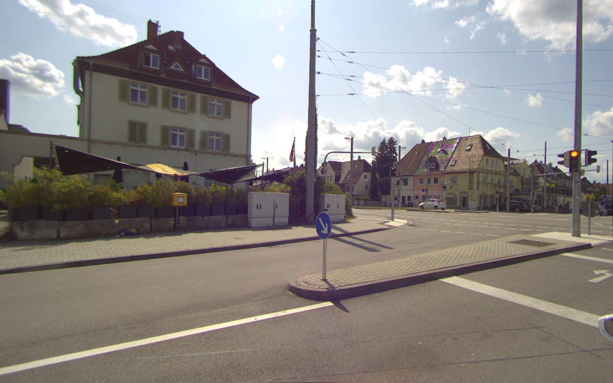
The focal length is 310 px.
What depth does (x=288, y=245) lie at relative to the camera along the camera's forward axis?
9.44m

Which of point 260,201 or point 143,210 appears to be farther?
point 260,201

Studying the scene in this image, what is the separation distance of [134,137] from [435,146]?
53.3m

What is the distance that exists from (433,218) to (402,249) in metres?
12.6

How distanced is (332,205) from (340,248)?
8926mm

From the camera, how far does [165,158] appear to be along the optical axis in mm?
26042

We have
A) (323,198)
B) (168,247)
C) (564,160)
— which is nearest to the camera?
(168,247)

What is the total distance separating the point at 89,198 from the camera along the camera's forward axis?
34.7 feet

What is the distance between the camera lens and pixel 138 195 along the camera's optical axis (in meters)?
11.2

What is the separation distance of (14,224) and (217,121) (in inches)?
789

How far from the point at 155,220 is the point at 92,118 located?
55.2ft

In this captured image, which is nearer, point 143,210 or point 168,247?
point 168,247

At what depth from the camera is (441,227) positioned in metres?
14.4

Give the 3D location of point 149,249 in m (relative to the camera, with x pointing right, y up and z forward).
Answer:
(-4.12, -1.39, 8.12)

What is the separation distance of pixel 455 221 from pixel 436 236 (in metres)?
7.93

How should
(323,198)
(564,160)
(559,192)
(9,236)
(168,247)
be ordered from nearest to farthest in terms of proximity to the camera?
(168,247) → (9,236) → (564,160) → (323,198) → (559,192)

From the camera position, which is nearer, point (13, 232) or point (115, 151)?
point (13, 232)

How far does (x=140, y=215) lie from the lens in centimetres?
1133

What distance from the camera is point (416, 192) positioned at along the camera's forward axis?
60.6 meters

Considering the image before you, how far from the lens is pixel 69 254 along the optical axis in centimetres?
722

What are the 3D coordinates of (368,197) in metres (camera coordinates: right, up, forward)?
(13.00, -0.68, 68.05)

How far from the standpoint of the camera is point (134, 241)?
9.17 metres

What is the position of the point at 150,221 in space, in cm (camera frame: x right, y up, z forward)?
(-581, -99, 1152)
